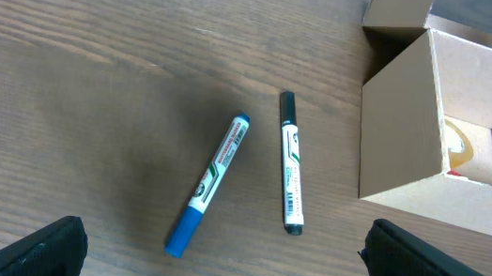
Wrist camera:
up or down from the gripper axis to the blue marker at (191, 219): down
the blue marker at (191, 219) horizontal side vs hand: left
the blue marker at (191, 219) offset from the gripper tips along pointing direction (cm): 12
